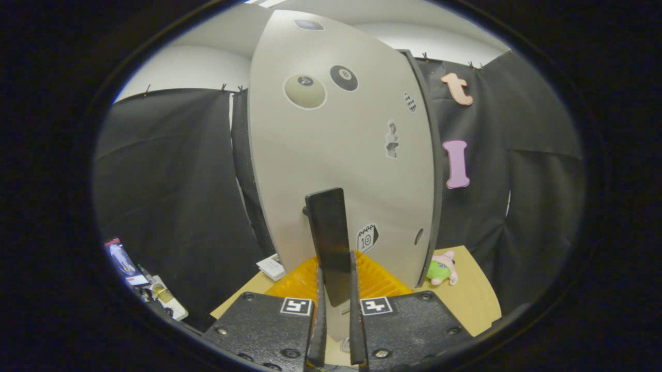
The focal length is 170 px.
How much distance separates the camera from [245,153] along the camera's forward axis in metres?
0.855

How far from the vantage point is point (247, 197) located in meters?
0.908

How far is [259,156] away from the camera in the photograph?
10.4 centimetres

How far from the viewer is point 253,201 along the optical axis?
35.91 inches

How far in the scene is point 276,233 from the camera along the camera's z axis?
0.382 feet

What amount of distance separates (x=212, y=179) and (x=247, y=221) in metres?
0.380

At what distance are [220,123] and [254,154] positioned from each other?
104.5 cm

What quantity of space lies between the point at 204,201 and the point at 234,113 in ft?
2.135

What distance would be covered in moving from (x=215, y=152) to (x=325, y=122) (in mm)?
970

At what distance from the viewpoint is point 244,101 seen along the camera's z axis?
81.4 centimetres

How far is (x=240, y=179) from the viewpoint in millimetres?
887

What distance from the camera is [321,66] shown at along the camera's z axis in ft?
0.388

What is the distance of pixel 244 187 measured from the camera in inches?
35.19

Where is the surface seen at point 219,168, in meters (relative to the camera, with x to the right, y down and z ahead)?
(-0.675, -0.165, 0.812)

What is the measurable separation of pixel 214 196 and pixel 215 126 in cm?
48.3

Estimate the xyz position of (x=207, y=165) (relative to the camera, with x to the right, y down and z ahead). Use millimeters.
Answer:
(-723, -180, 748)

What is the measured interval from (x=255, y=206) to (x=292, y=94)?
0.936 m

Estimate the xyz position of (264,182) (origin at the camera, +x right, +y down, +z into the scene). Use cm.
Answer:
(-4.9, -0.8, 10.8)
